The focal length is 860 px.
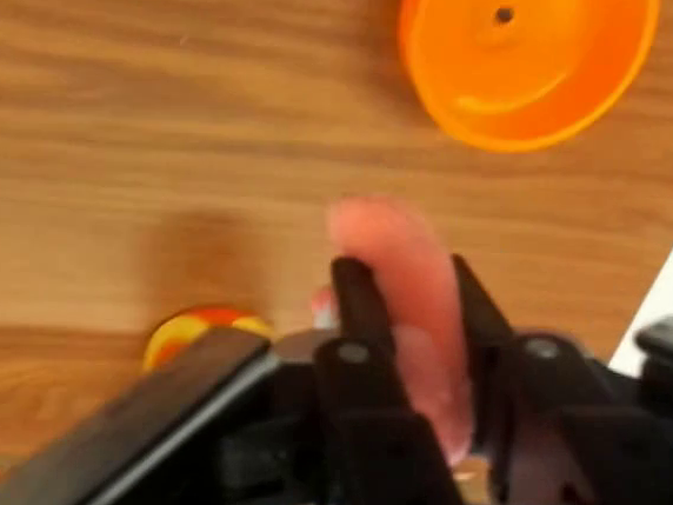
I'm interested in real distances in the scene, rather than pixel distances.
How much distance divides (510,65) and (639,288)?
155 millimetres

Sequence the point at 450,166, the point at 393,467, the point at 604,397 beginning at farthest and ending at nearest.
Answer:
the point at 450,166, the point at 604,397, the point at 393,467

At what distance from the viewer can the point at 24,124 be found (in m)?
0.334

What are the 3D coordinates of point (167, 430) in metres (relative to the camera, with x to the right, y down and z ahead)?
(-0.021, 0.022, 0.106)

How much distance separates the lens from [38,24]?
1.021ft

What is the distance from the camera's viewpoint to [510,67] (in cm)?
34.1

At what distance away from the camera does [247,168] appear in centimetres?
36.2

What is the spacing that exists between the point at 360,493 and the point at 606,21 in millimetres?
277

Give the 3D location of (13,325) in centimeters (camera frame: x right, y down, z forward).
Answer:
(-15.0, 3.4, 39.1)

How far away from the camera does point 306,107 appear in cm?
34.8

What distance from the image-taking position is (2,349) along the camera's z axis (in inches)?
15.66

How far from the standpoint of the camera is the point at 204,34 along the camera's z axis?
324mm

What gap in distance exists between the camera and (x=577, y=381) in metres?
0.126

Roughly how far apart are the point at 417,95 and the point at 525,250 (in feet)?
0.334

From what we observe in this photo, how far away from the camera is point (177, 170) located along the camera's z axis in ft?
1.172

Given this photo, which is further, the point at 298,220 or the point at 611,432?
the point at 298,220

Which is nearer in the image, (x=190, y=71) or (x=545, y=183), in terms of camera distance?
(x=190, y=71)

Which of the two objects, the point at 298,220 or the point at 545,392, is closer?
the point at 545,392

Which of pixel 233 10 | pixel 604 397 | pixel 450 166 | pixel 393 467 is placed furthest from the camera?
pixel 450 166

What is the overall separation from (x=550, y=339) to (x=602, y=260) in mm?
298

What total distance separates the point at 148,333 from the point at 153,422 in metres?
0.307

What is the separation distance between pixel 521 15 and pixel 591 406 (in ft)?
0.805

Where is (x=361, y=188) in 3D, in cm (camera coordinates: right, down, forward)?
(1.0, -2.8, 37.6)
